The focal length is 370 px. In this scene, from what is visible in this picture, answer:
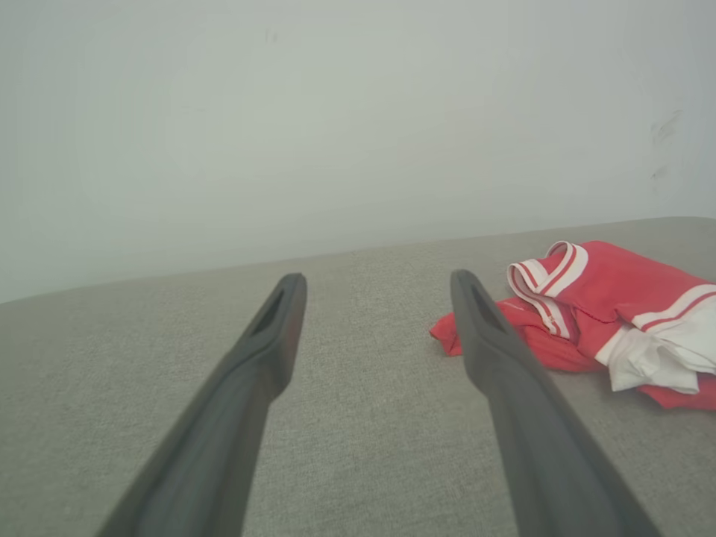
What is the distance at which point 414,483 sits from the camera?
20.4 centimetres

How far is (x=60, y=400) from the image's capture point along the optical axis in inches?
10.86

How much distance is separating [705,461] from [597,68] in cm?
62.2

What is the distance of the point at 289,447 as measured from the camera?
0.746 ft

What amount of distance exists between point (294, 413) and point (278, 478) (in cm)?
4.2

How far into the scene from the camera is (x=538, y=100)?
57.7 cm

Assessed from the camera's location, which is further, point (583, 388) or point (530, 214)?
point (530, 214)

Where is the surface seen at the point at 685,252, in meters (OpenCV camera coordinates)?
(0.411, -0.019, 0.411)

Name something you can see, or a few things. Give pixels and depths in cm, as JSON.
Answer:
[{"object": "garment", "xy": [628, 306], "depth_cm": 25.5}]

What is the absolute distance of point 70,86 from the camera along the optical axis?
18.88 inches

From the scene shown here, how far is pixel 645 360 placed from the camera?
215mm

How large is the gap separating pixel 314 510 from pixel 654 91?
83.3 cm

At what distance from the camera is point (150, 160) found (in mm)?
535

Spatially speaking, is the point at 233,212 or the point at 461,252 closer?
the point at 461,252

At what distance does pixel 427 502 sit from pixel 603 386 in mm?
151

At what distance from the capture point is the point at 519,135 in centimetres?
60.0

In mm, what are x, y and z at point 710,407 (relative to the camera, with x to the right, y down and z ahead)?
(234, 94, 216)

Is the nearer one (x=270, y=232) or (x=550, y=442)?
(x=550, y=442)
